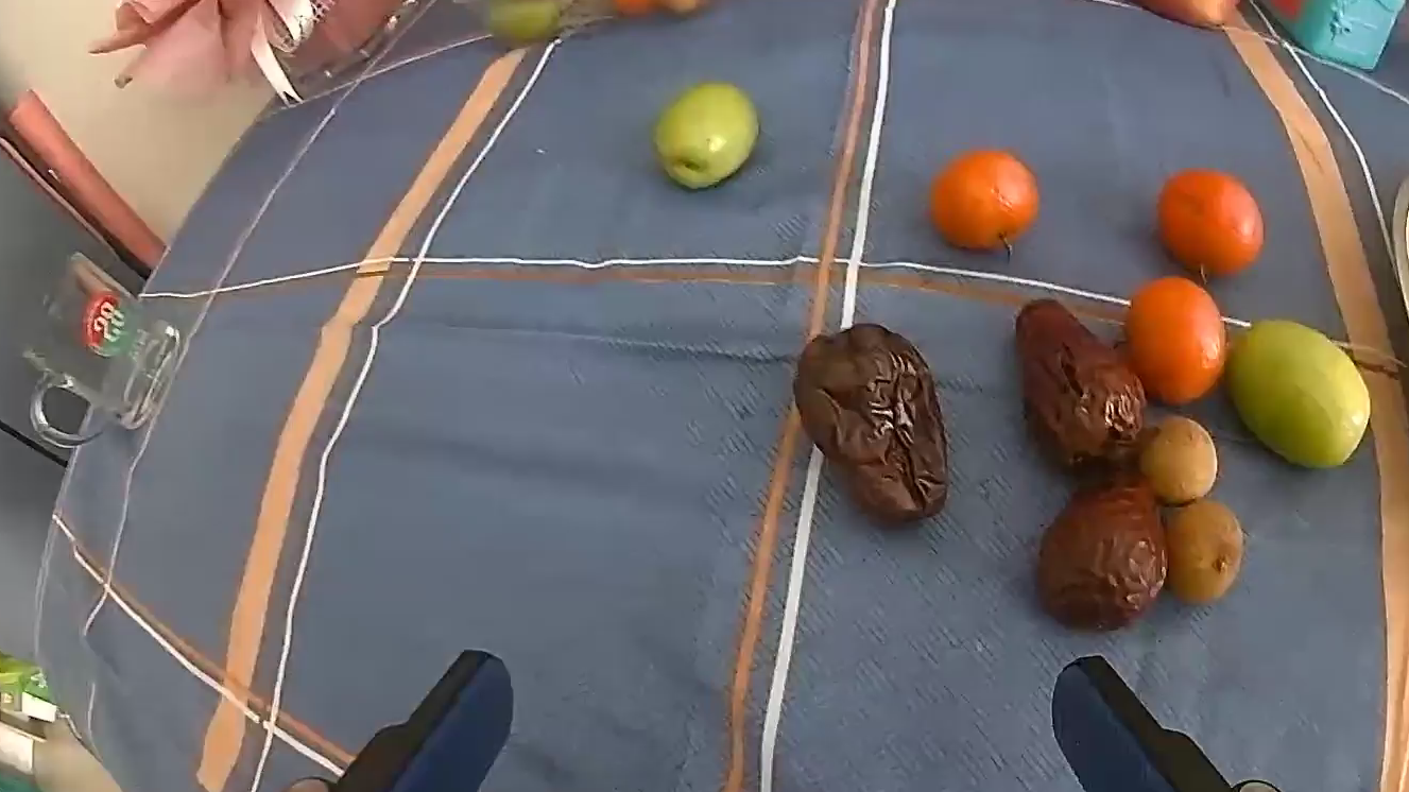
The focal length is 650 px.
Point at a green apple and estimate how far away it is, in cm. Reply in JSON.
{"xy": [703, 136], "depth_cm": 22.2}
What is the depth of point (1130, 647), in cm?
15.2
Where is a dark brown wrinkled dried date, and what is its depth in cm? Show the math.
Position in the image: (869, 405)
Opposite edges: (849, 329), (897, 521)
Size in pixels = sqrt((897 - 849)^2 + (521 - 329)^2) = 198 px
Real size ≈ 5.3 cm
Distance from the camera = focal length * real size / size in pixels = 650 * 5.3 / 198 = 17.4 cm
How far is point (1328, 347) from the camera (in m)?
0.139
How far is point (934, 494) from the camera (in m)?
0.166
